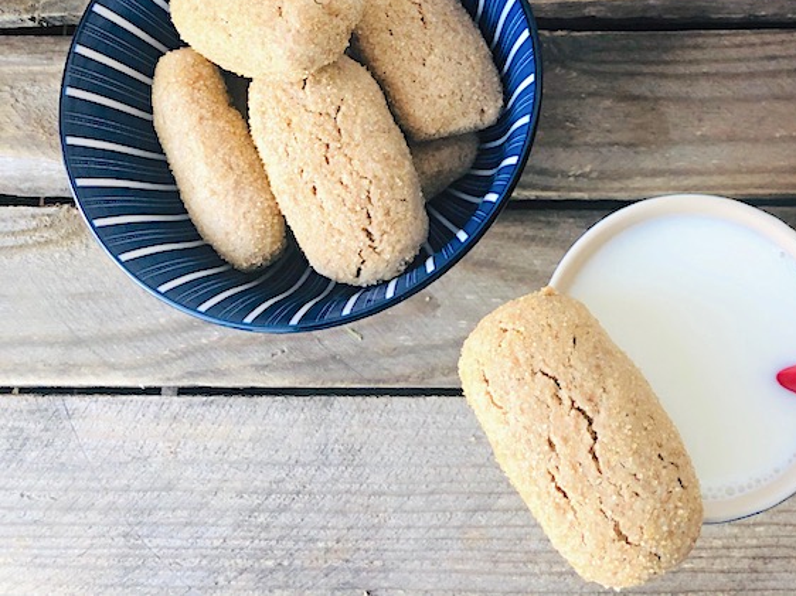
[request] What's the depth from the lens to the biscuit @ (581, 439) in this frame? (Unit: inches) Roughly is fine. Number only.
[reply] 16
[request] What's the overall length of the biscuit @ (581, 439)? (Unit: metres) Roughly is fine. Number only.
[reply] 0.08
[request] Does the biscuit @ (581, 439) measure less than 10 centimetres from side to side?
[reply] Yes.
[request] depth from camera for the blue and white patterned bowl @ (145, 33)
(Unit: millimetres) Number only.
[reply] 440
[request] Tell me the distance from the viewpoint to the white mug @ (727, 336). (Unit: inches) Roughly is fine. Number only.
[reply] 17
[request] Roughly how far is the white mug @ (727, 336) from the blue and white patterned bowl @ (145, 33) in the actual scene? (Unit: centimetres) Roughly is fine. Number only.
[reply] 19
